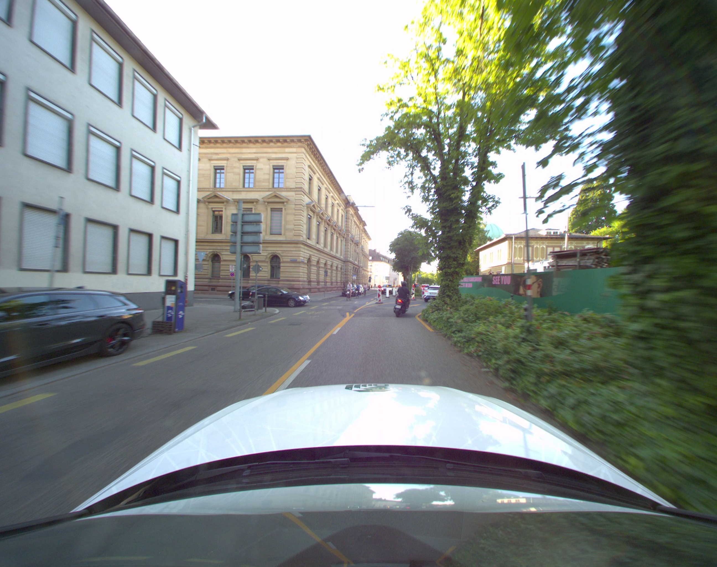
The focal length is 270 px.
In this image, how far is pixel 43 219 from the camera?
28.8 feet

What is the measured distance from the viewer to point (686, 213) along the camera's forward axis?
2195mm

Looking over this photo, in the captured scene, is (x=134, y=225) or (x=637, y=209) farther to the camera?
(x=134, y=225)

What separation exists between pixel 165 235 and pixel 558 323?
670 inches

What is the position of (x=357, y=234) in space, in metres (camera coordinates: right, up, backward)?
(-1.33, 9.63, -55.69)

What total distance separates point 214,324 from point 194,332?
139 centimetres

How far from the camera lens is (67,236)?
9392mm

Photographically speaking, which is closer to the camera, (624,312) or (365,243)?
(624,312)

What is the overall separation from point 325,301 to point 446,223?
595 inches

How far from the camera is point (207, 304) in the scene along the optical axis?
19.7 m

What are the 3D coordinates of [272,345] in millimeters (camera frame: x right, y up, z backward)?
(-2335, -1631, -6920)

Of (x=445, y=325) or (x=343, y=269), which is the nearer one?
(x=445, y=325)

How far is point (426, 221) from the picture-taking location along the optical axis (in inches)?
494

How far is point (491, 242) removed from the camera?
51.8 meters

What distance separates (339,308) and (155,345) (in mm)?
10483

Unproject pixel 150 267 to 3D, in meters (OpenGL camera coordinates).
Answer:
(-10.41, 0.68, -13.10)

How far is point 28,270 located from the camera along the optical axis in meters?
8.31

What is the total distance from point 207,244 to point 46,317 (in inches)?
1040

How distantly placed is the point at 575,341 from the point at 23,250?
14.3m

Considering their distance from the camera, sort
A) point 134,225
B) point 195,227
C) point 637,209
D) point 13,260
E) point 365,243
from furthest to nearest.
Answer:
1. point 365,243
2. point 195,227
3. point 134,225
4. point 13,260
5. point 637,209

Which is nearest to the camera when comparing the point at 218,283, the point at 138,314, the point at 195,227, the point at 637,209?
the point at 637,209

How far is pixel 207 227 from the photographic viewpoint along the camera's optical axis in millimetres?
28502

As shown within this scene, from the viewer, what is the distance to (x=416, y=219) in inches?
408
